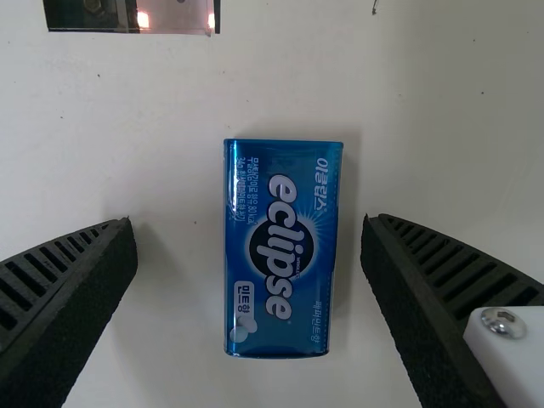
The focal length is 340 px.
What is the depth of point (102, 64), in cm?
11.6
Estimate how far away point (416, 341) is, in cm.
7.5
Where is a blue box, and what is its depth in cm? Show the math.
Position in the image: (282, 183)
Edge pixels: (283, 140), (283, 357)
Apparent span = 357 - 140 = 217 px
True span ~ 7.6 cm
Depth = focal length * true span / apparent span = 340 * 7.6 / 217 = 11.9 cm
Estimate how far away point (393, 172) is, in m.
0.12
